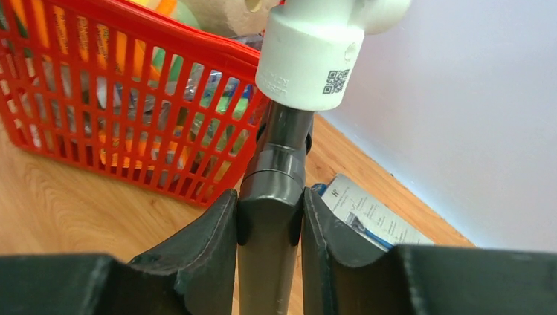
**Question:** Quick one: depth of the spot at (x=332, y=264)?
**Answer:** Approximately 66 millimetres.

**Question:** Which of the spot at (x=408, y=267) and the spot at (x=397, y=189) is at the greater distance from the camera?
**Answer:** The spot at (x=397, y=189).

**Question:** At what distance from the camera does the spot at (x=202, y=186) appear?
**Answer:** Approximately 380 millimetres.

